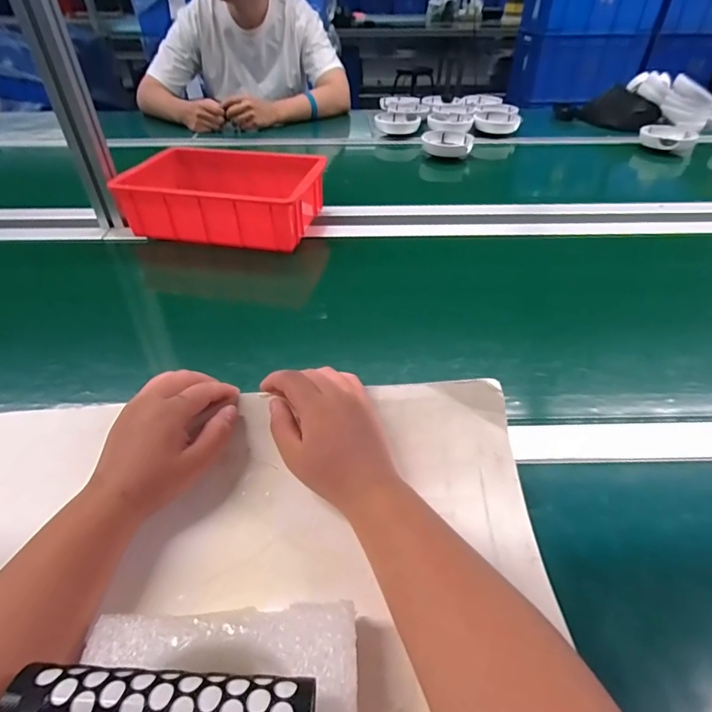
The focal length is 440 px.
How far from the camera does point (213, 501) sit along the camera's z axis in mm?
342

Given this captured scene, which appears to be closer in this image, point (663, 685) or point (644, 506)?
point (663, 685)

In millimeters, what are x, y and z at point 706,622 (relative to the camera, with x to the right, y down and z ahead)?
(228, 173, 289)

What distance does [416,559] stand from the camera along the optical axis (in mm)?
267

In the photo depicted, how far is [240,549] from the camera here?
1.061ft

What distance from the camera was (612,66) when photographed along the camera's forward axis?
2036 mm

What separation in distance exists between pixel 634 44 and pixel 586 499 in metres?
2.43

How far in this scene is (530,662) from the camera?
0.709 feet

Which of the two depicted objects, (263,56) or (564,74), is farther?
(564,74)

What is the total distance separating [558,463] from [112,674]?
338mm

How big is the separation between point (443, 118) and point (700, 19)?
1.67 metres

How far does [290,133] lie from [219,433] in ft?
3.97

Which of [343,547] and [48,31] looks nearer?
[343,547]

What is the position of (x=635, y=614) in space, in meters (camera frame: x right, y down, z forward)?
(0.185, 0.171, 0.294)

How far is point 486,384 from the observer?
374mm

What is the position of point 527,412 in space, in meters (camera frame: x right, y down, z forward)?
(0.164, 0.054, 0.426)

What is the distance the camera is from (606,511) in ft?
1.14

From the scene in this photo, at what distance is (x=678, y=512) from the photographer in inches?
13.73

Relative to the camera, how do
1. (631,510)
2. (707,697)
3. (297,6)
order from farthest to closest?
(297,6)
(631,510)
(707,697)

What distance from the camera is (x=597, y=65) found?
6.647 feet

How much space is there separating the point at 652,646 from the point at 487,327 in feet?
1.11

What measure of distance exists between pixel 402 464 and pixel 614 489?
176 mm

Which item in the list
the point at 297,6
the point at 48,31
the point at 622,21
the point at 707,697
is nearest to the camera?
the point at 707,697
